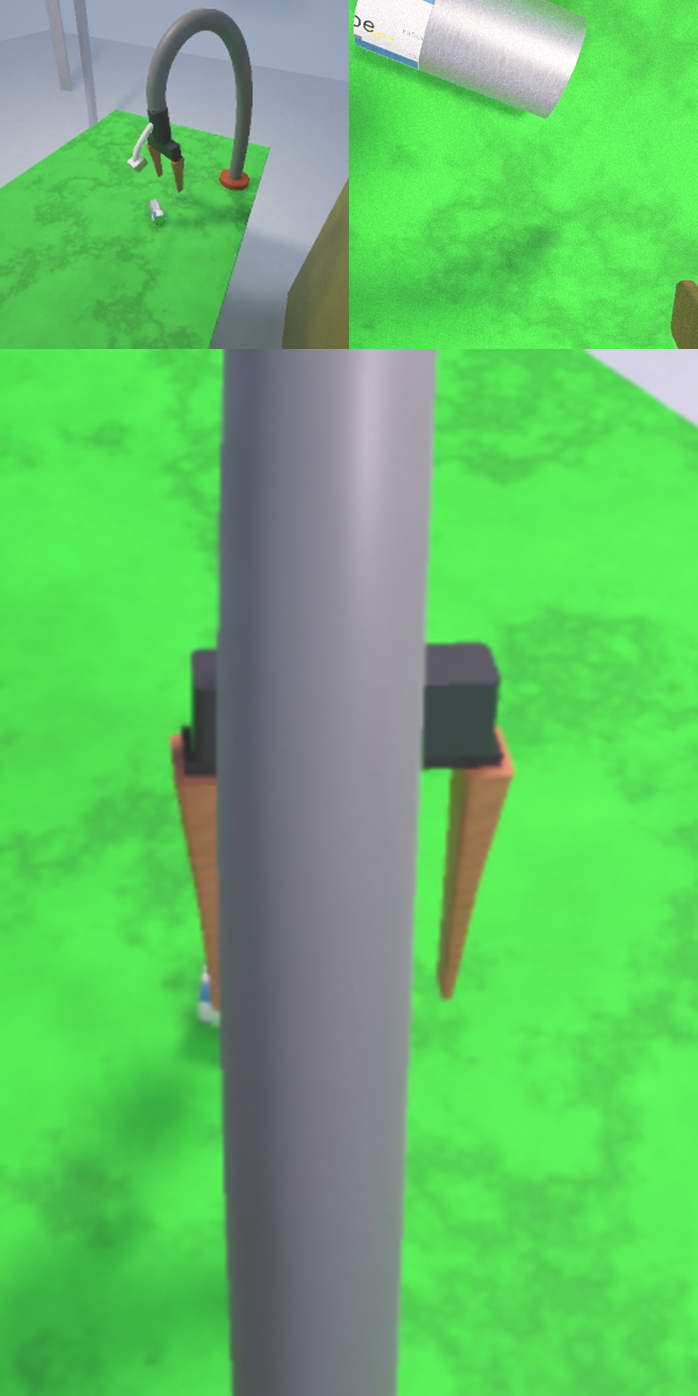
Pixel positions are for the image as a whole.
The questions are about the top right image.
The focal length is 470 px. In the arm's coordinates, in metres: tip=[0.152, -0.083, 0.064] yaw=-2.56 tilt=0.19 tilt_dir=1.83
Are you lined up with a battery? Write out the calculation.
Battery: pixel (480, 45)
Going straight down, the gripper lands at: (522, 157)
Offset right in the image: about -0.011 m
Offset up in the image: about 0.052 m
Image right, in the arm's axes = (cos(yaw), sin(yaw)) = (cos(-2.56), sin(-2.56)) = (-0.836, -0.549)
Image up, in the arm's axes = (-sin(yaw), cos(yaw)) = (0.549, -0.836)
Move = offset right * image right + offset up * image up = -0.011 * (-0.836, -0.549) + 0.052 * (0.549, -0.836) = (0.038, -0.037) m
New position = tip + move = (0.152, -0.083) + (0.038, -0.037) = (0.190, -0.120) m
Distance to move = sqrt(0.038^2 + (-0.037)^2) = 0.053 m
Lined up (within 0.02 m)? 0.053 >= 0.02, so no
